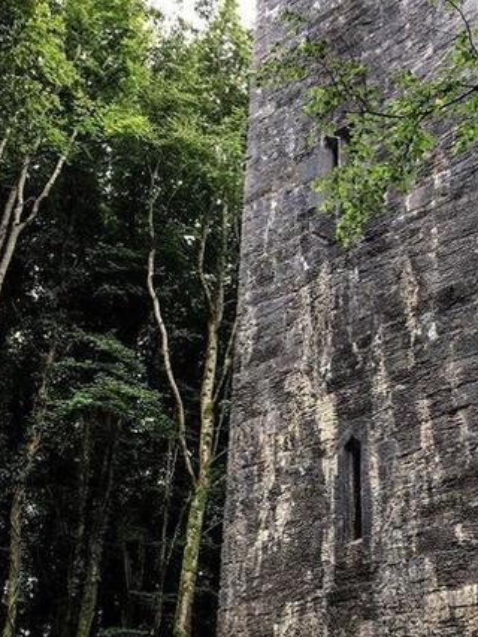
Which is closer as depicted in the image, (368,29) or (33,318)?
(368,29)

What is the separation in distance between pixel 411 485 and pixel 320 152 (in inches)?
199

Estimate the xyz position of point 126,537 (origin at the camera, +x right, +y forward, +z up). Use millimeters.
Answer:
(-2150, 16471, -4187)

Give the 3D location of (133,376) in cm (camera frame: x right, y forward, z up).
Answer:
(-184, 1542, -104)

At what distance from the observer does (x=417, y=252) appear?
9.32 m

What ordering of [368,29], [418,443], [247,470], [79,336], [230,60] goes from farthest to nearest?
[230,60] > [79,336] > [368,29] > [247,470] > [418,443]

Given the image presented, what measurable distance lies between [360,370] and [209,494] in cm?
651

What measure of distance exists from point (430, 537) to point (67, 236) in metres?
11.5

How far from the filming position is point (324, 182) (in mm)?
8805

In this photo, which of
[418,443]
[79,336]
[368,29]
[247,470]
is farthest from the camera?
[79,336]

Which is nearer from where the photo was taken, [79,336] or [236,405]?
[236,405]

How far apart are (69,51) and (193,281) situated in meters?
4.96

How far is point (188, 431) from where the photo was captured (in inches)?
637

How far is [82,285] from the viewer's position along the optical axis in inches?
679

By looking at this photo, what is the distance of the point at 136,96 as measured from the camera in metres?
16.8

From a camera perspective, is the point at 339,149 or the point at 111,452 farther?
the point at 111,452

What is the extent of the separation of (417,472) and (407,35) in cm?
591

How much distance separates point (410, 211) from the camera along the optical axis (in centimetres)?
968

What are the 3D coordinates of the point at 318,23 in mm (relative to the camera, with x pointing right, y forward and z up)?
(1148, 12682, 4164)

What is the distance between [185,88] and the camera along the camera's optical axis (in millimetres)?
17969

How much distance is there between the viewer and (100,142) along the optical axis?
56.7ft

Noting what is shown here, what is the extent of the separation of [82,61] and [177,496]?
813 cm

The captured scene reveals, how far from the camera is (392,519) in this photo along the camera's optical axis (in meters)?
8.04
